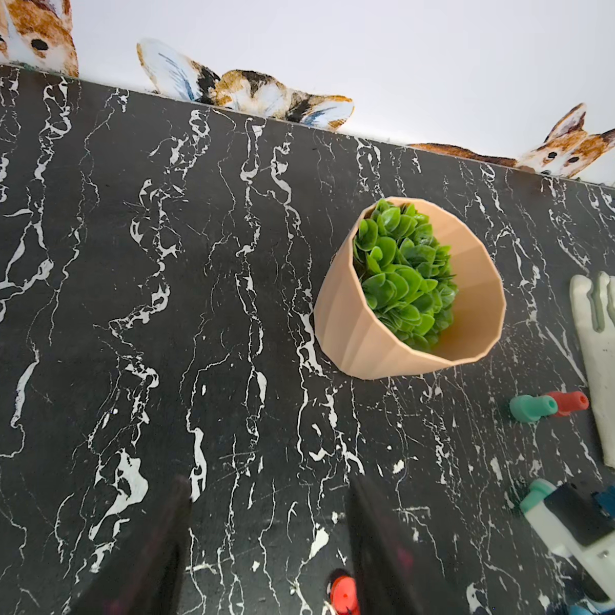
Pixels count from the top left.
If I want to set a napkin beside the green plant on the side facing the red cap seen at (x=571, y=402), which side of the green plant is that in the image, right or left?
right
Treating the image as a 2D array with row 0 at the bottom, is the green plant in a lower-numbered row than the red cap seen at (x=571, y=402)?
no
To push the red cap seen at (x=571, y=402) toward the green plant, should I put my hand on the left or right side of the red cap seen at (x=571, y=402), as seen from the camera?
right
